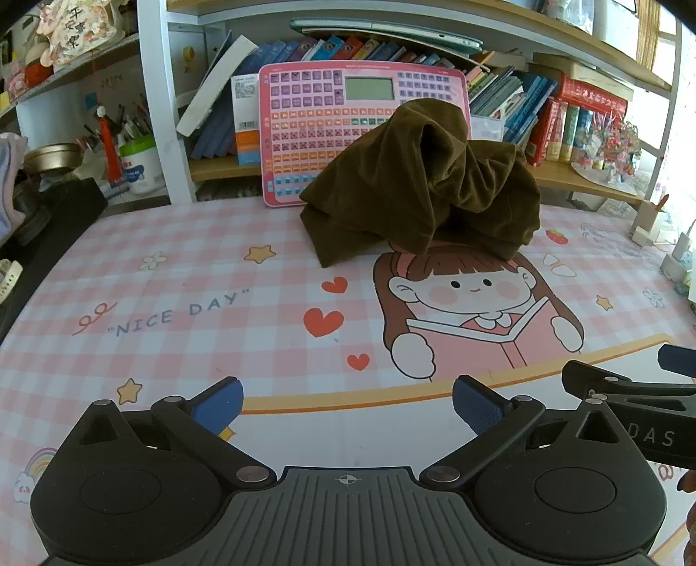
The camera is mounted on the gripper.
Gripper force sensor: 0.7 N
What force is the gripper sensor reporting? The gripper force sensor reports 0.7 N.
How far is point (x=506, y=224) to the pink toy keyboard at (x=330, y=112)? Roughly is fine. 0.27 m.
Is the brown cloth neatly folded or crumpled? The brown cloth is crumpled in a loose heap.
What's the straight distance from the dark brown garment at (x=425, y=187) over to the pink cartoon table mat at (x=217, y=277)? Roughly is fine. 0.22 m.
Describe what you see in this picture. A gripper reaches over a desk with a pink checked cartoon cover, where a bunched-up brown cloth sits in front of a pink panel of small keys and a shelf of books.
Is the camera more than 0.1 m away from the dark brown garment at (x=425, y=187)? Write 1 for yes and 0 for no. 1
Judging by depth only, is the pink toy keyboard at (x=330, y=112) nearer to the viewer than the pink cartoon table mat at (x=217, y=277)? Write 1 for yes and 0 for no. 0
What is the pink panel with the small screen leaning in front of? It is in front of a shelf of books.
